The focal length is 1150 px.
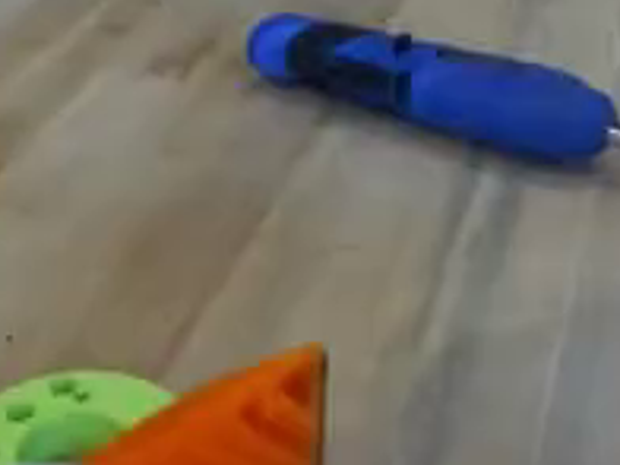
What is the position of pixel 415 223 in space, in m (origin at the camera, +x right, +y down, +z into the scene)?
(0.050, -0.004, 0.544)

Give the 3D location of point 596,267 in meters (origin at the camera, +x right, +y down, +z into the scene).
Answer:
(0.129, 0.016, 0.519)

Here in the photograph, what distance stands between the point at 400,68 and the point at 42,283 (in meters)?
0.224

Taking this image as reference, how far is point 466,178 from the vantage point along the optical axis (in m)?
0.581

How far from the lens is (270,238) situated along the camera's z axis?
529mm

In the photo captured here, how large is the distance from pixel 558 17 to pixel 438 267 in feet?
1.019

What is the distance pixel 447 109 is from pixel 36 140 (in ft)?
0.694

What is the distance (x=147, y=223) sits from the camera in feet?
1.756

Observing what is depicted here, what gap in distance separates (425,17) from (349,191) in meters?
0.228

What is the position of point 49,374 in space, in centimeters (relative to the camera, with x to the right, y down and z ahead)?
(-10.0, 5.5, 44.0)

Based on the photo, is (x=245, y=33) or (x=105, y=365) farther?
(x=245, y=33)

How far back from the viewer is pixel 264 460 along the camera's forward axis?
15.6cm

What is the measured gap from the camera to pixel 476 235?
536 millimetres

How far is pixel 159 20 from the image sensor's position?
73.4 cm

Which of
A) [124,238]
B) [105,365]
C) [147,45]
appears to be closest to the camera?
[105,365]

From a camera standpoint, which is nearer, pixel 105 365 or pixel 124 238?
pixel 105 365

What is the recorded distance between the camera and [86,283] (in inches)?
19.36

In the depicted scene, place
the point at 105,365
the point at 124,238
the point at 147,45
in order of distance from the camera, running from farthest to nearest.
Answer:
the point at 147,45 → the point at 124,238 → the point at 105,365

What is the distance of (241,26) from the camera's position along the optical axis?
73.3 cm

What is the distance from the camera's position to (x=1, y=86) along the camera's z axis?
64.8cm

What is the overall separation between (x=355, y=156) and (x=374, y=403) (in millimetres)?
193

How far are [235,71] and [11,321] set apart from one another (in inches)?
10.23
